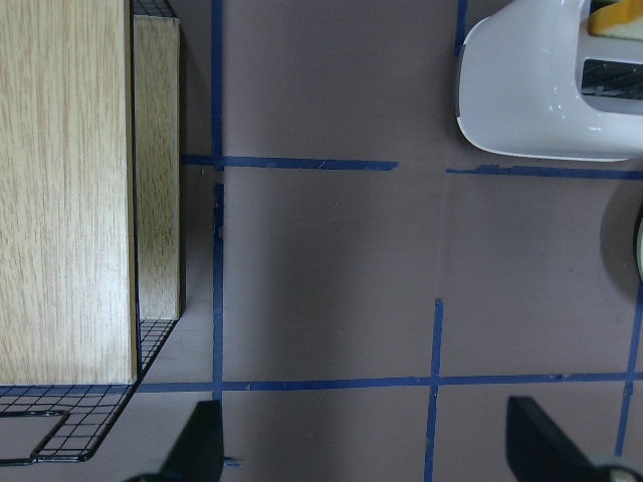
Operator: Estimate the true distance between the surface at x=332, y=50 and the surface at x=116, y=201.
a) 12 centimeters
b) 27 centimeters
c) 59 centimeters
d) 6 centimeters
Robot: b) 27 centimeters
Operator: How much more distant from the viewpoint is the surface at x=550, y=257 than the surface at x=565, y=459?
a) 64 centimeters
b) 41 centimeters
c) 98 centimeters
d) 152 centimeters
Robot: b) 41 centimeters
Operator: Give an estimate of the distance between the surface at x=82, y=243 and the surface at x=560, y=79.
a) 35 centimeters
b) 23 centimeters
Robot: a) 35 centimeters
